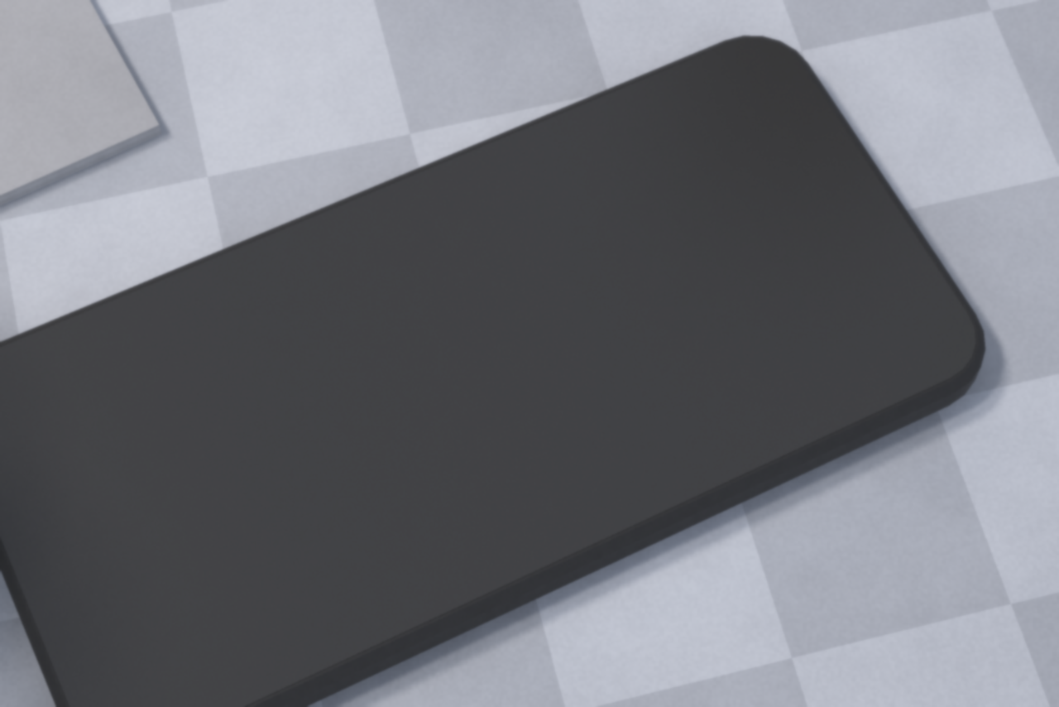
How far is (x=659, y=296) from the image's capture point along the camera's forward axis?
343 mm

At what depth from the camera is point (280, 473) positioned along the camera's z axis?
0.328 metres

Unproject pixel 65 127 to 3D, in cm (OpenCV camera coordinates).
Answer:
(-8.1, -3.9, 36.3)

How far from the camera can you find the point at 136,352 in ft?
1.108

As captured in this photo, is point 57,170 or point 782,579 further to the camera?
point 57,170

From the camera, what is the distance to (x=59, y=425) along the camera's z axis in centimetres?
33.2

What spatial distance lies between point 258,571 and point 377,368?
3.9 centimetres

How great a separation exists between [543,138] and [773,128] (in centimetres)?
3.9

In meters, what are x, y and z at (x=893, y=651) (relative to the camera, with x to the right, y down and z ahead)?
(0.056, 0.046, 0.324)

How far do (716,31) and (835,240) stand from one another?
0.052 metres

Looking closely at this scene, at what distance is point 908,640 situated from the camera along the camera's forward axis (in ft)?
1.066

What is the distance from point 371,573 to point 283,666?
2.0 cm

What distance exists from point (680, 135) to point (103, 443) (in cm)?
10.9

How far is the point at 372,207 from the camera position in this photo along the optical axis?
35.0 centimetres

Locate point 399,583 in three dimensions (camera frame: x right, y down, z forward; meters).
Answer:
(-0.020, 0.035, 0.320)

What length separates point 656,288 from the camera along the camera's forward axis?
13.52 inches

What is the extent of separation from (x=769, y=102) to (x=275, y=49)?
89mm

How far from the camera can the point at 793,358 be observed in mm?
338

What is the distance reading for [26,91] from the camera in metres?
0.366
